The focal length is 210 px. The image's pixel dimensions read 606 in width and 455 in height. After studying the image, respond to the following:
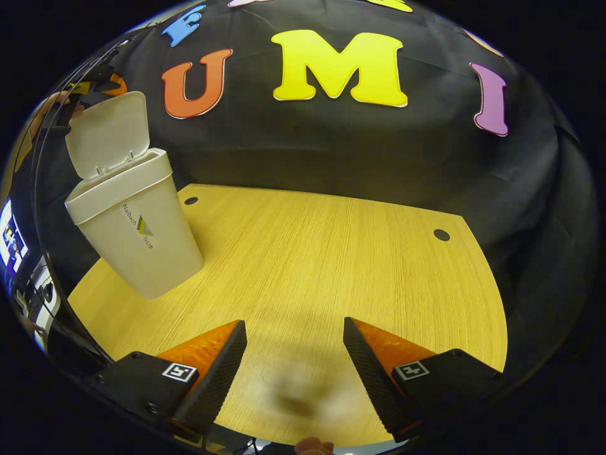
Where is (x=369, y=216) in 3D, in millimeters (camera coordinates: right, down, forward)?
(184, -35, 535)

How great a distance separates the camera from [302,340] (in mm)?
268

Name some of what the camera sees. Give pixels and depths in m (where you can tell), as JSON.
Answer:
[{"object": "wooden table", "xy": [334, 264], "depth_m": 0.399}, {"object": "lit screen", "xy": [11, 240]}, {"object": "white desktop bin", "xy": [135, 230], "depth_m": 0.230}]

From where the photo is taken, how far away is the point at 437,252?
41.3cm

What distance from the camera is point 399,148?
1.473 ft

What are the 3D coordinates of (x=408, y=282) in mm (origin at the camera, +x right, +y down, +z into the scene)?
(211, 123, 350)

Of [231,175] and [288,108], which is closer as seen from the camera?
[288,108]

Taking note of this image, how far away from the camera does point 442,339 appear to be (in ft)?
0.778

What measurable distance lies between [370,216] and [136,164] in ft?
1.937

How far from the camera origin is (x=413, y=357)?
7.5 cm

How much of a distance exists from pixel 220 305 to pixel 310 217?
1.096 ft

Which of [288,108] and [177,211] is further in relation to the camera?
[288,108]

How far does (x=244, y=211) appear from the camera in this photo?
1.832 feet

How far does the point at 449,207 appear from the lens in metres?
0.525

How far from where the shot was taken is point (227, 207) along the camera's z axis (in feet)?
1.896

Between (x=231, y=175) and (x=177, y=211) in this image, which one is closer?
(x=177, y=211)

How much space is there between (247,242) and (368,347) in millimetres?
397

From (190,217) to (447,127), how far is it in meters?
0.782
